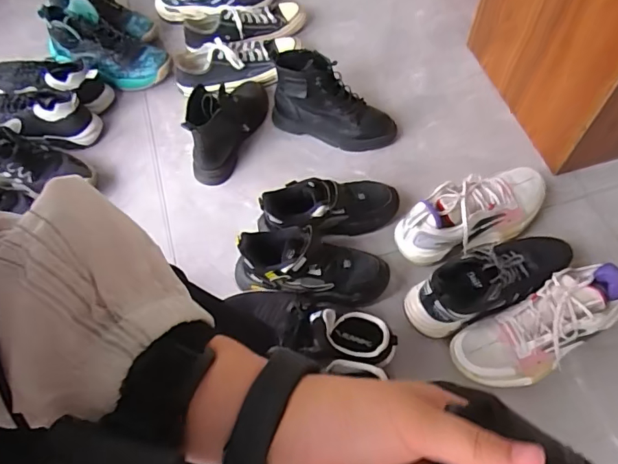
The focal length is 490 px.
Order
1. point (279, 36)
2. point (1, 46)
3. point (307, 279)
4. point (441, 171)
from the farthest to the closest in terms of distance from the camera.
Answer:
point (1, 46) > point (279, 36) > point (441, 171) > point (307, 279)

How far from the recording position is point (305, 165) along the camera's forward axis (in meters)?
1.02

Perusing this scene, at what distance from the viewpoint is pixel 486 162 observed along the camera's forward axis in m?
0.98

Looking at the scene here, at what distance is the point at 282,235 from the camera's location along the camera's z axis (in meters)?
0.83

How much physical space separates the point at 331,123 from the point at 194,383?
0.82m

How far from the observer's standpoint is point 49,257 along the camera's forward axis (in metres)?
0.25

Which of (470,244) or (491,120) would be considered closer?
(470,244)

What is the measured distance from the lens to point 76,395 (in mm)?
255

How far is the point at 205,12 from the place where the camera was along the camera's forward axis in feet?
4.02

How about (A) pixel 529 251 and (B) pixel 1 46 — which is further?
(B) pixel 1 46

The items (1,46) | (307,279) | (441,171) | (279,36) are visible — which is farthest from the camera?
(1,46)

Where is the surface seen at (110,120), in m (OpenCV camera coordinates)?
(-0.455, -0.255, 1.127)

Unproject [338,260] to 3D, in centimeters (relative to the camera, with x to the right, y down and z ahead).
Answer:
(4.9, 4.8, 82.7)

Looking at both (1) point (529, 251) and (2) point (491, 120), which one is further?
(2) point (491, 120)

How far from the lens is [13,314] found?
244 mm

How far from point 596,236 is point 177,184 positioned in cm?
82.4

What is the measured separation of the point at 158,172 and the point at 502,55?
0.78m

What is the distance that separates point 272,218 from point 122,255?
1.889ft

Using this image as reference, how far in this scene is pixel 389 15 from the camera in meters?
1.24

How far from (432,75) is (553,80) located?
0.26m

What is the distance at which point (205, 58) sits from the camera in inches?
43.17

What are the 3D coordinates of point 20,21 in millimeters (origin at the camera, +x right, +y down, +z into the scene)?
(-771, -563, 1318)

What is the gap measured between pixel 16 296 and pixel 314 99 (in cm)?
80.5
